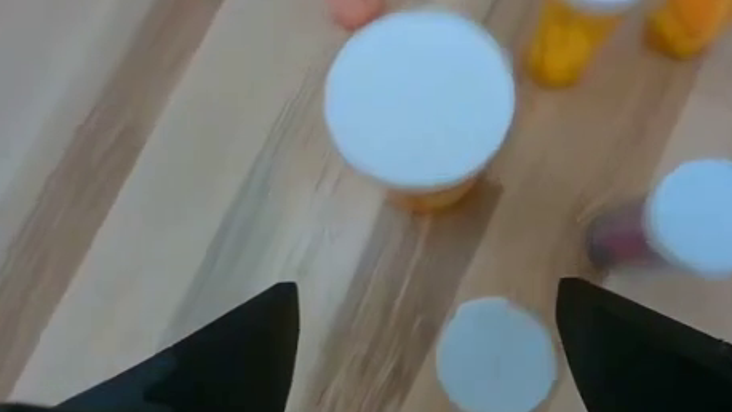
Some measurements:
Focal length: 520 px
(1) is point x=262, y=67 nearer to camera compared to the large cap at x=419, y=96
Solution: Nope.
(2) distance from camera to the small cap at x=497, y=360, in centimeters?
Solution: ~11.6 cm.
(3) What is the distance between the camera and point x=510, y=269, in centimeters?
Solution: ~17.8 cm.
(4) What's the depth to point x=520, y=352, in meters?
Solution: ~0.116 m.
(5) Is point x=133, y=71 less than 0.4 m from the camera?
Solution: Yep.
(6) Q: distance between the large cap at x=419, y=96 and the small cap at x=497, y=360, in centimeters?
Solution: ~6.4 cm.
